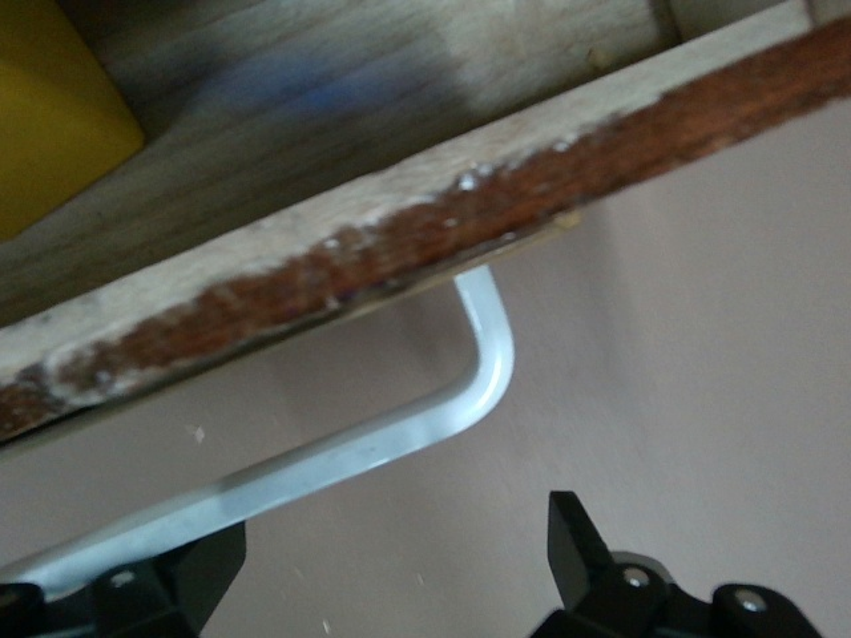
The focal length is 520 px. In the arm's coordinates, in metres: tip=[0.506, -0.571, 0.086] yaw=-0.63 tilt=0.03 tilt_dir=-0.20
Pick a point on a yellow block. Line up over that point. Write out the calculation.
Yellow block: pixel (69, 129)
Going straight down, the gripper lands at: (403, 436)
Offset right in the picture ≈ -0.102 m
Offset up in the picture ≈ 0.127 m
Picture right, in the arm's axes = (cos(yaw), sin(yaw)) = (cos(-0.63), sin(-0.63)) = (0.808, -0.589)
Picture up, in the arm's axes = (-sin(yaw), cos(yaw)) = (0.589, 0.808)
Move = offset right × picture right + offset up × picture up = -0.102 × (0.808, -0.589) + 0.127 × (0.589, 0.808) = (-0.008, 0.163) m
Target = tip + move = (0.506, -0.571) + (-0.008, 0.163) = (0.498, -0.408) m
Length of the move = √((-0.008)² + 0.163²) = 0.163 m
Lined up already (within 0.02 m)? 0.163 ≥ 0.02, so no
